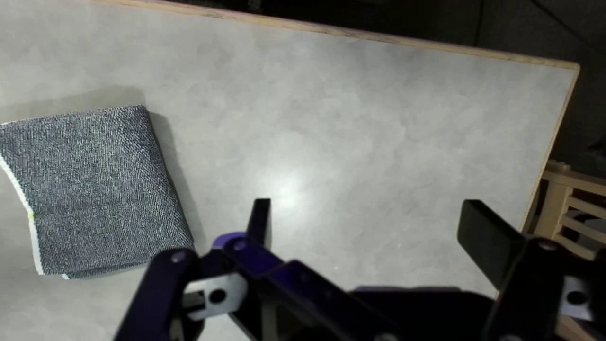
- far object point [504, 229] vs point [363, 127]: Point [363, 127].
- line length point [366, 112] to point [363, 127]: 24 mm.
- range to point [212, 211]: 568 mm.
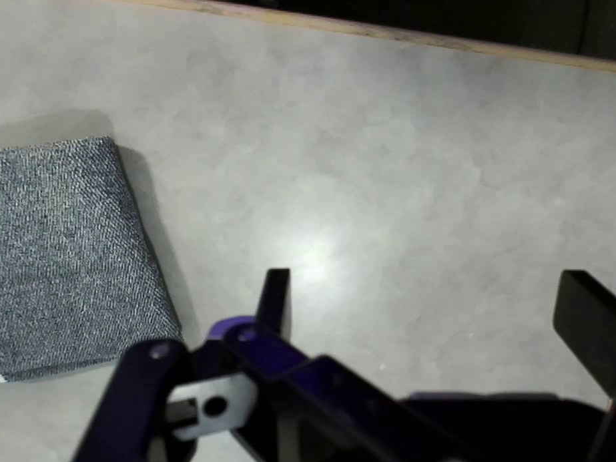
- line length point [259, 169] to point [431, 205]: 202 mm.
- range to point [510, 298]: 621 mm.
